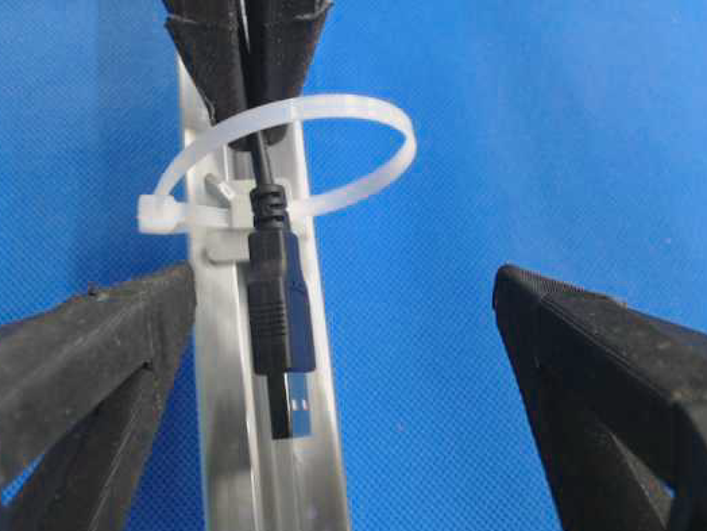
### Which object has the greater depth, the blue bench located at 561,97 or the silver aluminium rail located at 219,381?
blue bench

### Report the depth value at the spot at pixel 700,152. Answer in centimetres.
25.0

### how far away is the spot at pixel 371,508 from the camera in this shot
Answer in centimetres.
20.1

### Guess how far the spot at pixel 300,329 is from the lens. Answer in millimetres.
160

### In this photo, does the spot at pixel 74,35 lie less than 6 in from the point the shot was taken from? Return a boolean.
false

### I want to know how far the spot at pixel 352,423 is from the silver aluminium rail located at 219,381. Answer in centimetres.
4.8

